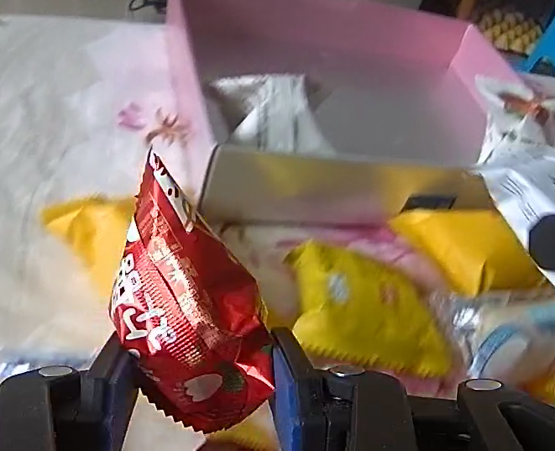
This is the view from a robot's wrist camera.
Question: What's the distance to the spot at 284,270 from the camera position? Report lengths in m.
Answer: 0.306 m

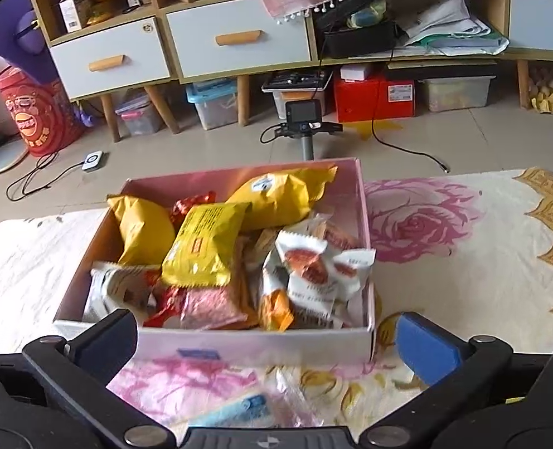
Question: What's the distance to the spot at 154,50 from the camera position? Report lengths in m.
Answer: 1.040 m

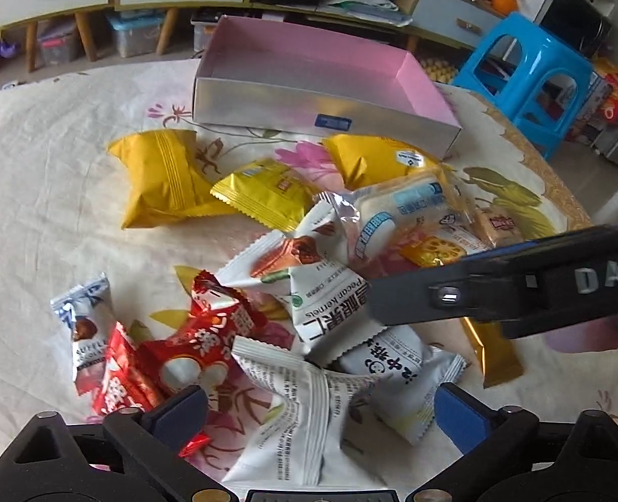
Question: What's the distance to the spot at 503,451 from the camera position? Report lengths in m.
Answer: 0.067 m

